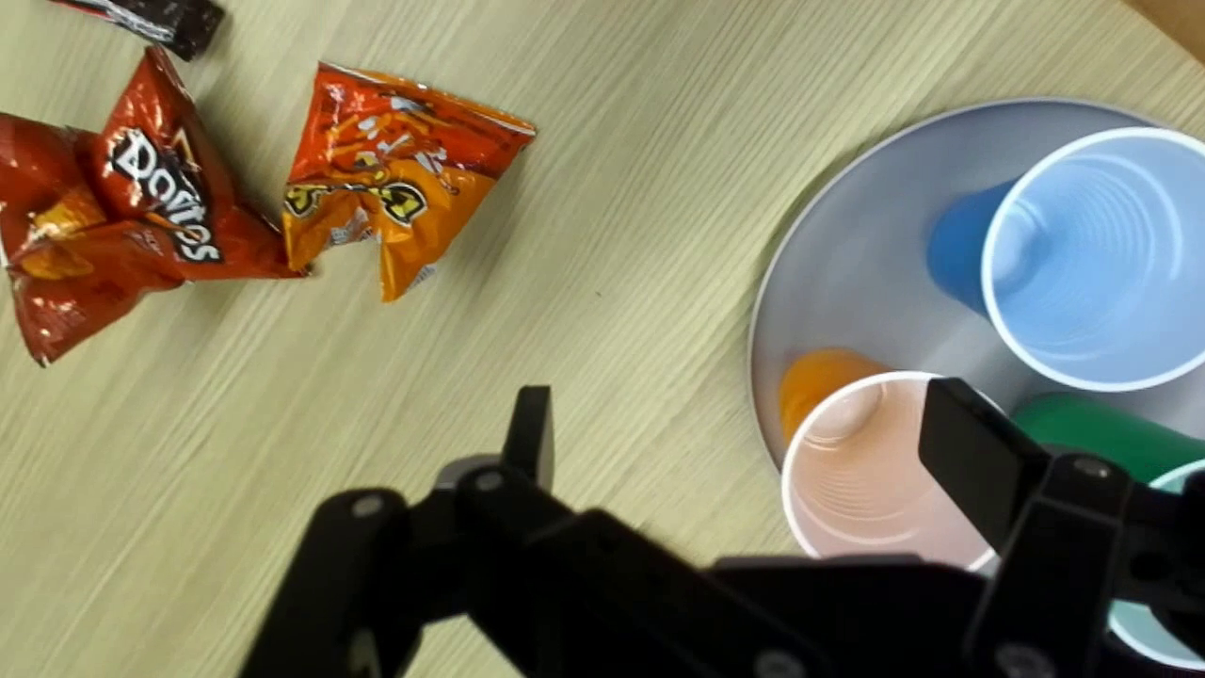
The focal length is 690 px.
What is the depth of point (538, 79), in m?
0.374
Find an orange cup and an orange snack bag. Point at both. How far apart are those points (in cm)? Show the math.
Orange cup: pixel (875, 471), depth ≈ 37.1 cm
Orange snack bag: pixel (405, 169), depth ≈ 34.8 cm
Gap in the image plane ≈ 29.2 cm
Depth gap = 37.1 − 34.8 = 2.3 cm
Distance = √(gap in the image plane² + depth gap²) = √(29.2² + 2.3²) = 29.3 cm
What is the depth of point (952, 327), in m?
0.375
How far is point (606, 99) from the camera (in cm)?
37.2
